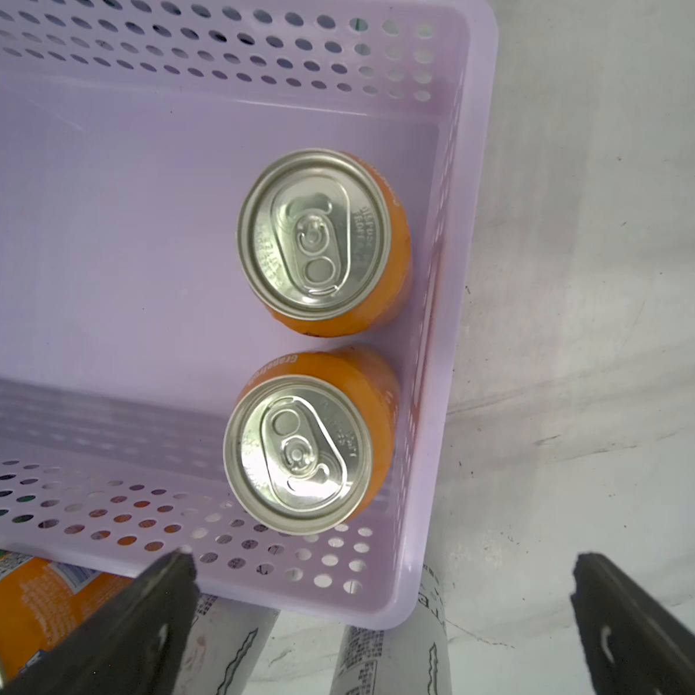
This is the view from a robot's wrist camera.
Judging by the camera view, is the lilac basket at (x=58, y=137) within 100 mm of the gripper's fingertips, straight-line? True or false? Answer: False
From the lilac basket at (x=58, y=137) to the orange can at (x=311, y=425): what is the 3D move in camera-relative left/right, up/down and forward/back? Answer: Right by 188 mm, down by 155 mm, back by 118 mm
